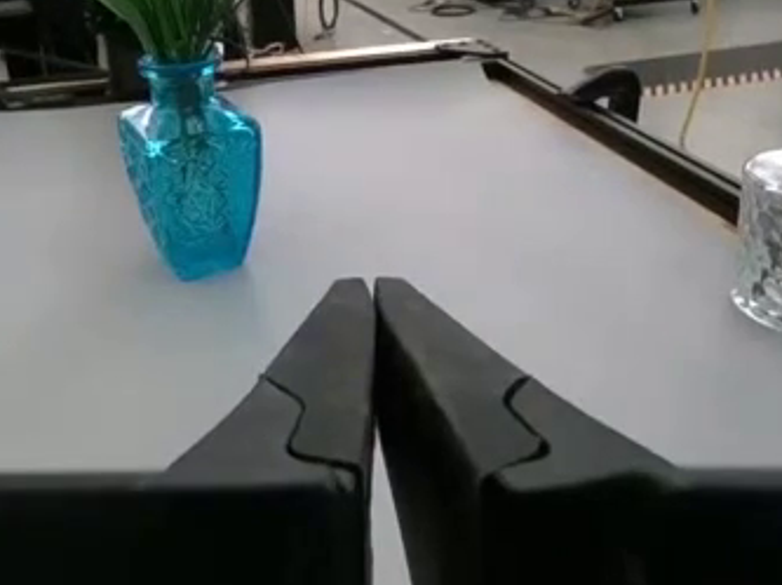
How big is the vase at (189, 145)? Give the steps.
Real size ~ 12.7 cm
Edges: (189, 64), (189, 278)
Apparent size = 278 - 64 = 214 px
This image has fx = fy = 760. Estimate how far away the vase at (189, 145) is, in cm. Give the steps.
Depth = focal length * real size / apparent size = 760 * 12.7 / 214 = 45.1 cm
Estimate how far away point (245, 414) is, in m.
0.07
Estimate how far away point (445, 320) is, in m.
0.09
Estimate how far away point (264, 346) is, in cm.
37.8
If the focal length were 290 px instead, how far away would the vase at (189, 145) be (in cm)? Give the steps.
Depth = focal length * real size / apparent size = 290 * 12.7 / 214 = 17.2 cm
